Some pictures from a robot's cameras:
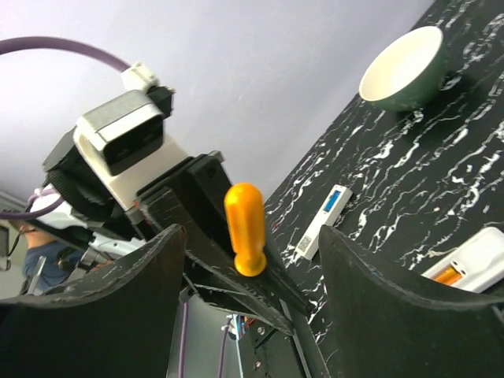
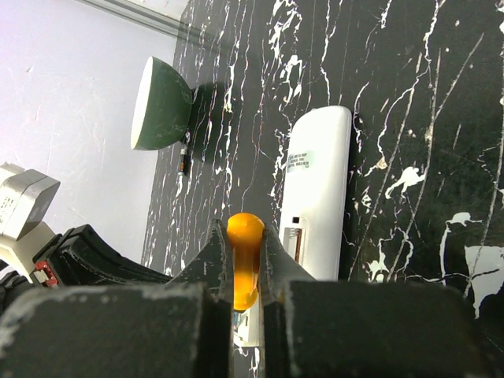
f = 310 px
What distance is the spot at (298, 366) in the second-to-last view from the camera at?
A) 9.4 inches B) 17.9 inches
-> B) 17.9 inches
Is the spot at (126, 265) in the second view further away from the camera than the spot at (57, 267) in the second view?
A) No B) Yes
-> B) Yes
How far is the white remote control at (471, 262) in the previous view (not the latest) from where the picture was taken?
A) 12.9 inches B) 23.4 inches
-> A) 12.9 inches
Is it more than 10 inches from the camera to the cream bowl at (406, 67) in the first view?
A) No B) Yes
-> B) Yes
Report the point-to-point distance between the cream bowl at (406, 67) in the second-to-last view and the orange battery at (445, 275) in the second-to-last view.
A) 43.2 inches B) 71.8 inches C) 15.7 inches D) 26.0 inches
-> C) 15.7 inches
